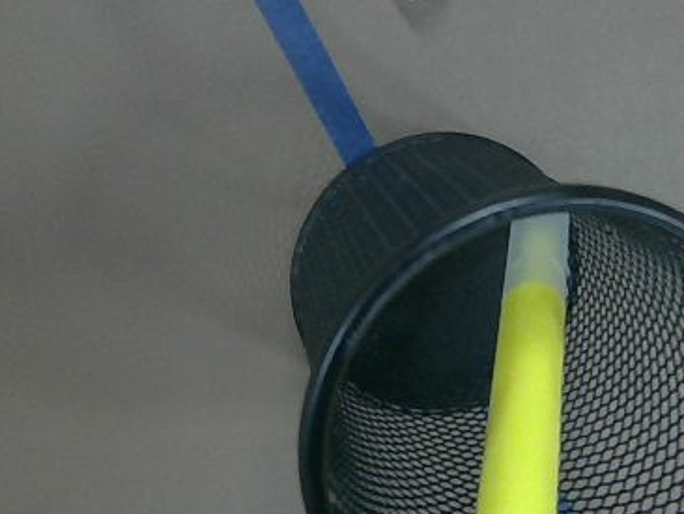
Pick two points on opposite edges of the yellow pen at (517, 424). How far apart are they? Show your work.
Real span ≈ 1.4 cm
Edges: (488, 424), (560, 426)
Span in the image = sqrt((560 - 488)^2 + (426 - 424)^2) = 72 px
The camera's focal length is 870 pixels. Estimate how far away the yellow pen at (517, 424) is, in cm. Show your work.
Distance from the camera = focal length * real span / span in the image = 870 * 1.4 / 72 = 16.9 cm
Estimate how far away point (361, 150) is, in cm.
23.2
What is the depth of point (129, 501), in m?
0.24
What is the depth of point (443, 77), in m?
0.23
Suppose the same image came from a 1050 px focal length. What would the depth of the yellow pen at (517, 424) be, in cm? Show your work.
Distance from the camera = focal length * real span / span in the image = 1050 * 1.4 / 72 = 20.4 cm
